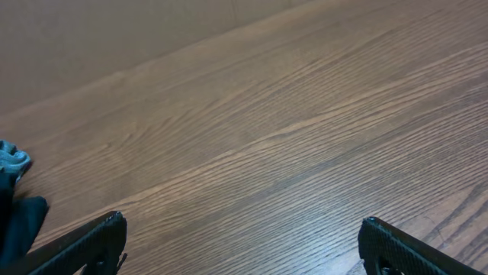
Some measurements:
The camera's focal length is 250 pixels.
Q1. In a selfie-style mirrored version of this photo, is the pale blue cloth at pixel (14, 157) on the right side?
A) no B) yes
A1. B

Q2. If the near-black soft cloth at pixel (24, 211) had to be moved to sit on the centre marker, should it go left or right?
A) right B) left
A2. A

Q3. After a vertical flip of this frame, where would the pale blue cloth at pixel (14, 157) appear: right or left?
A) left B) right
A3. A

